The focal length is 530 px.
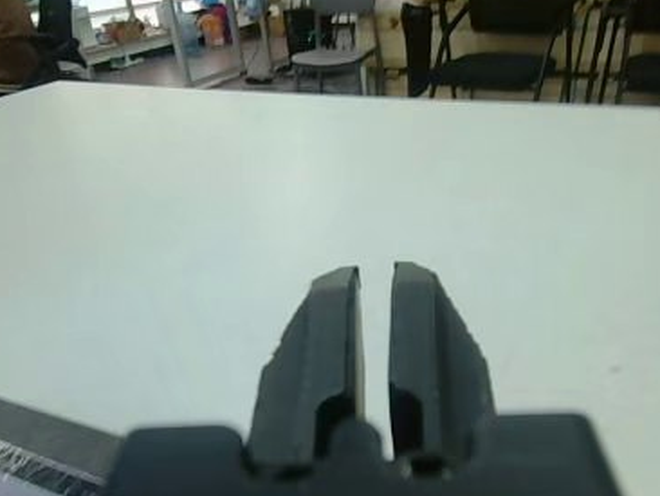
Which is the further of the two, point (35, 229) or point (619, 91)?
point (619, 91)

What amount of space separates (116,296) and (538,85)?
2176 millimetres

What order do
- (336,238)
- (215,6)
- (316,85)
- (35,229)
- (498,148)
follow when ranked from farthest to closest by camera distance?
1. (215,6)
2. (316,85)
3. (498,148)
4. (35,229)
5. (336,238)

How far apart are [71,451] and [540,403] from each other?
16.8cm

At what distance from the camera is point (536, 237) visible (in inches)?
12.45

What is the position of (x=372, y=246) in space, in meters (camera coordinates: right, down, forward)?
(0.026, -0.001, 0.328)

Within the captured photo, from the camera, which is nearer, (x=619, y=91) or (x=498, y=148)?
(x=498, y=148)

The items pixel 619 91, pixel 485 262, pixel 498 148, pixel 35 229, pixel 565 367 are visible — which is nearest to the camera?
pixel 565 367

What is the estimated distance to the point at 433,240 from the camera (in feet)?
1.073

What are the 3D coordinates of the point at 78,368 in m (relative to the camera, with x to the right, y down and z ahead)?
(-0.115, 0.056, 0.251)

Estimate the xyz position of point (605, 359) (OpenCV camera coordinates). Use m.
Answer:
(0.117, 0.047, 0.216)

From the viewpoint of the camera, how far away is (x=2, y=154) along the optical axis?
1.907 ft

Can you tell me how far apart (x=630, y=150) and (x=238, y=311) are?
1.135 feet

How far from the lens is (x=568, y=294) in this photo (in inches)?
10.26

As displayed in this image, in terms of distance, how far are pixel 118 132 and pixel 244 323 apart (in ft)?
1.403

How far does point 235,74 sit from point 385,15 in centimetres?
153.4

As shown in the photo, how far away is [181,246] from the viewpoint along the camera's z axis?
355mm

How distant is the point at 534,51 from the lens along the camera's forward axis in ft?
7.916

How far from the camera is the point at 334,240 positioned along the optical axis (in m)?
0.341

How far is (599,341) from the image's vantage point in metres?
0.227

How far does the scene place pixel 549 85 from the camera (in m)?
2.469

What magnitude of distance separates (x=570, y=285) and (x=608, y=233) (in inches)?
2.68

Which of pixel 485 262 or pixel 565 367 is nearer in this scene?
pixel 565 367
